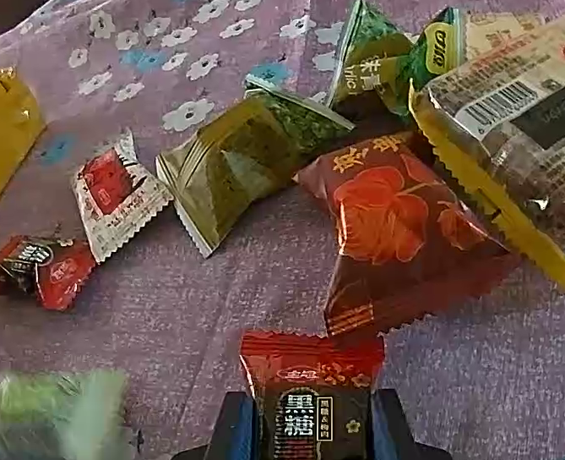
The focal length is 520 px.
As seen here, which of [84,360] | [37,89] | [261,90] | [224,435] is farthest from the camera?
[37,89]

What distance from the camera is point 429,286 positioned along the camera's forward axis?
4.75 inches

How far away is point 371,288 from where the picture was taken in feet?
0.401

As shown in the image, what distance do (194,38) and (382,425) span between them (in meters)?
0.263

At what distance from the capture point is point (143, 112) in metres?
0.262

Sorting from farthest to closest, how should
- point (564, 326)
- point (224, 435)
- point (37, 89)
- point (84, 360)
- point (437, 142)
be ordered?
point (37, 89)
point (84, 360)
point (437, 142)
point (564, 326)
point (224, 435)

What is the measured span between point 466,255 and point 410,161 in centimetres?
3.1

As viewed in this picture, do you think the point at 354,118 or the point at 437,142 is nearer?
the point at 437,142

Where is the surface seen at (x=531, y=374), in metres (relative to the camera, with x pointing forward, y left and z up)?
(0.116, -0.062, -0.035)

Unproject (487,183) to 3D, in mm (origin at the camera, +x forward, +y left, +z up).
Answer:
(136, -56, 13)

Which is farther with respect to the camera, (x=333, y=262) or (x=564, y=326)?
(x=333, y=262)

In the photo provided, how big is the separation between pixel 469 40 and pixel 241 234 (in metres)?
0.124

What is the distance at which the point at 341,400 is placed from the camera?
117 millimetres

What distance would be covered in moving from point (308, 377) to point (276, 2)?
24.0 cm

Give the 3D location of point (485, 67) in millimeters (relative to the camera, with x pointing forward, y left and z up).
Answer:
(153, -64, 54)

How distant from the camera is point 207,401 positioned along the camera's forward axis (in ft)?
0.468

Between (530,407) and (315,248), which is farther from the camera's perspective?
(315,248)

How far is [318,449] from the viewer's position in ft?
0.362

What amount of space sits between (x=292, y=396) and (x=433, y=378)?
37 millimetres

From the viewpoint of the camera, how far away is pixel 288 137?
0.181 m

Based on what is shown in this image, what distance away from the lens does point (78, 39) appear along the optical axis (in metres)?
0.354

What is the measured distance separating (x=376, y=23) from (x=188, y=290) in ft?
0.389

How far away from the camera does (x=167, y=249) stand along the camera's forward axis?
0.618 ft
